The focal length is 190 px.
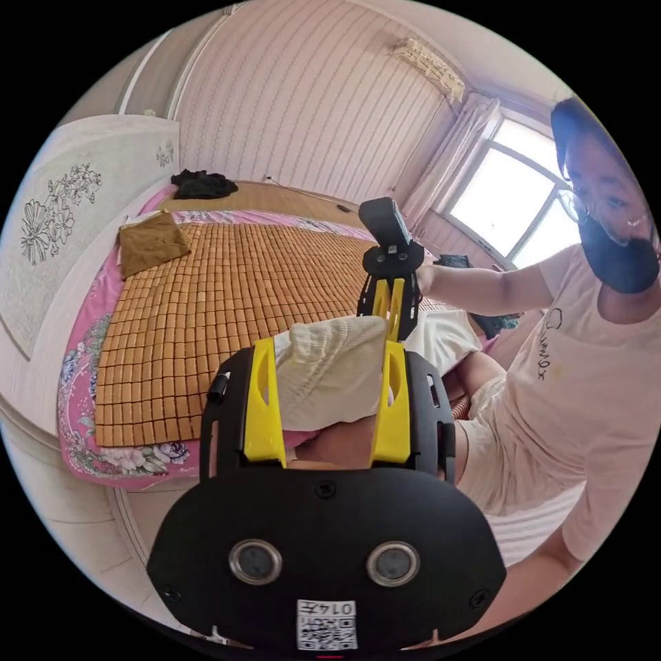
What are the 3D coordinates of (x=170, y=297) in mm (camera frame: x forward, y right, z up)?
(392, -423, 103)

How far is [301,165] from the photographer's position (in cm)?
142.3

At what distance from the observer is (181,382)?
11.79 inches

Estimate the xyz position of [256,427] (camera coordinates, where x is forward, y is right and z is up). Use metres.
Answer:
(0.067, -0.030, -0.035)

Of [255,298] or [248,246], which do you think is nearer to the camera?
[255,298]

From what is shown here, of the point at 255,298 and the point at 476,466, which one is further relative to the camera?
the point at 255,298

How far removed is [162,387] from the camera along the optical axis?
10.88 inches

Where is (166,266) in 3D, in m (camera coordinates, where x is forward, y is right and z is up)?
(0.447, -0.521, 0.221)

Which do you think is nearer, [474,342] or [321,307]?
[321,307]

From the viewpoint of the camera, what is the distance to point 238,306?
46.8 cm

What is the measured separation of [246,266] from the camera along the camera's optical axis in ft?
1.895

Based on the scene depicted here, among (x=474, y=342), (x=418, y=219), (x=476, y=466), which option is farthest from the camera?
(x=418, y=219)

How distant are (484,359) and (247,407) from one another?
97.2 cm

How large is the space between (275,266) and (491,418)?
0.806 metres

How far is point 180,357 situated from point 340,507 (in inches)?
16.79

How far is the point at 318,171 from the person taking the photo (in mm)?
1521

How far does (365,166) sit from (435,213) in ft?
3.473

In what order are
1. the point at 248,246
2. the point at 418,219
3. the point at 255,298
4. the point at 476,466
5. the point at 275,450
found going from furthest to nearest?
the point at 418,219, the point at 248,246, the point at 255,298, the point at 476,466, the point at 275,450

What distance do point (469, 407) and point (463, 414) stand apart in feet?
0.214

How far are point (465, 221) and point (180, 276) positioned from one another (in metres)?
2.776

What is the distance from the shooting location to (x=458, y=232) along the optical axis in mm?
1825

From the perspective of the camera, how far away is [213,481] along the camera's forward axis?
0.043 m

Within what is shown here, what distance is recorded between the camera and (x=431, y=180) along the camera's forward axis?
1614 millimetres
